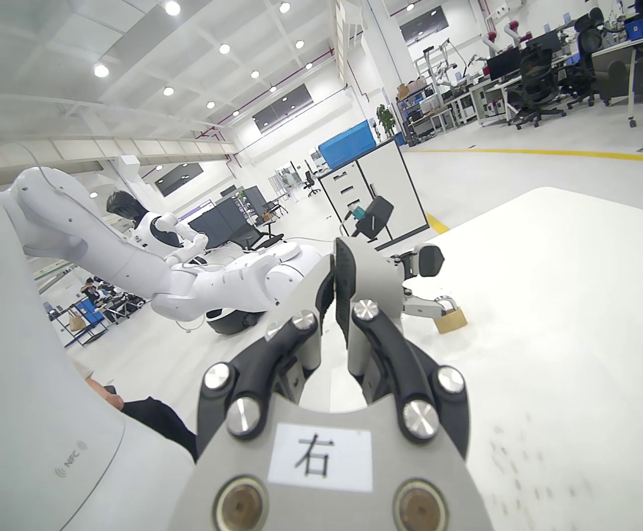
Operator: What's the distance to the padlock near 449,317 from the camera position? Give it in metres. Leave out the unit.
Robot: 0.35
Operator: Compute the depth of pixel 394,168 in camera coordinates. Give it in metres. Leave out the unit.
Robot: 2.12
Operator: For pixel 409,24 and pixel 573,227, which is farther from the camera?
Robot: pixel 409,24
